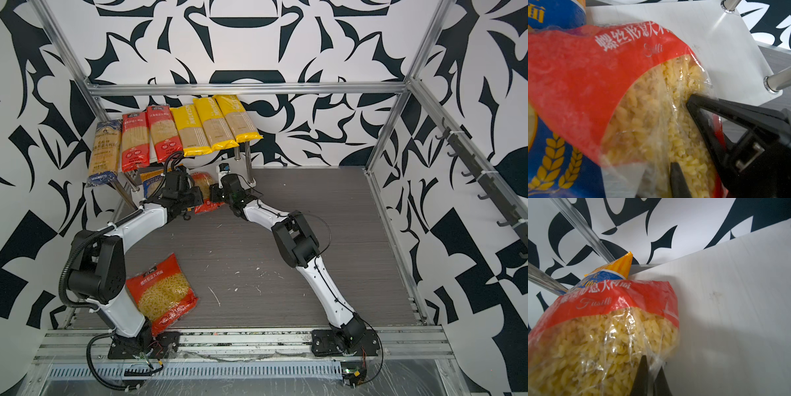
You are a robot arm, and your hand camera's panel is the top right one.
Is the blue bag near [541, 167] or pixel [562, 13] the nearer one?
Closer: the blue bag near [541, 167]
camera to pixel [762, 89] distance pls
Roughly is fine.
It's about 23cm away.
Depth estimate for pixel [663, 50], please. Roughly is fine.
The depth is 13cm.
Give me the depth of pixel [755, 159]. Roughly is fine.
About 10cm from the camera.
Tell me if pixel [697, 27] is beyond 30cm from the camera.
No.
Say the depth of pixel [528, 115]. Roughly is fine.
8cm, roughly.
